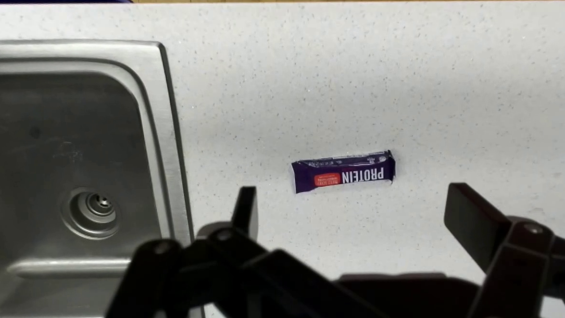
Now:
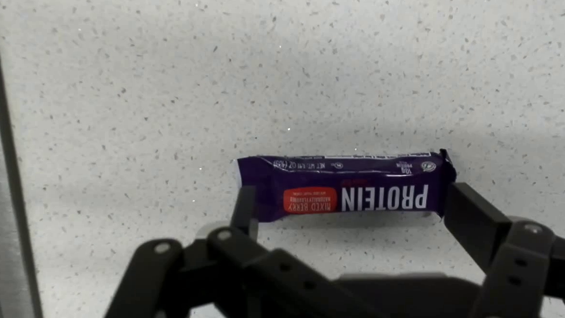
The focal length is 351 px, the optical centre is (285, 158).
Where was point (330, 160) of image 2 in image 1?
[335, 159]
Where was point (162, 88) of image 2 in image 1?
[253, 133]
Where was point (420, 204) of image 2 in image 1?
[380, 177]
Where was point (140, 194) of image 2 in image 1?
[243, 183]
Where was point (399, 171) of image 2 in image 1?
[368, 162]
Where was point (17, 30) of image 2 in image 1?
[187, 115]
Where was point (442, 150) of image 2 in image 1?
[388, 150]
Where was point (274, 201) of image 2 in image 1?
[310, 181]
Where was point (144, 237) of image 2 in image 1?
hidden
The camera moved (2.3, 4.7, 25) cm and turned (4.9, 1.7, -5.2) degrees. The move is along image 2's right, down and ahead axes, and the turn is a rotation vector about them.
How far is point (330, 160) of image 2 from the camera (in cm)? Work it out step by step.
Match in image 1: (335, 159)
Lens distortion: small
Without the rotation = (335, 159) rotated by (-4.9, -1.7, 5.2) degrees = (323, 193)
Disparity in y = 193 - 160 = 33 px
Pixels from centre = 193 - 158 = 35 px
Depth = (focal length * move down - pixels from centre * move ahead) / disparity = (351 * 4.7 - 35 * 25) / 33 = (1649.7 - 875) / 33 = 774.7 / 33 = 23.5 cm
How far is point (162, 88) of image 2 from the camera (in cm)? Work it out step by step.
Match in image 1: (253, 133)
Lens distortion: small
Without the rotation = (253, 133) rotated by (-4.9, -1.7, 5.2) degrees = (244, 160)
Disparity in x = 244 - 162 = 82 px
Pixels from centre = 244 - 285 = -41 px
Depth = (focal length * move right - pixels from centre * move ahead) / disparity = (351 * 2.3 - (-41) * 25) / 82 = (807.3 - (-1025)) / 82 = 1832.3 / 82 = 22.3 cm
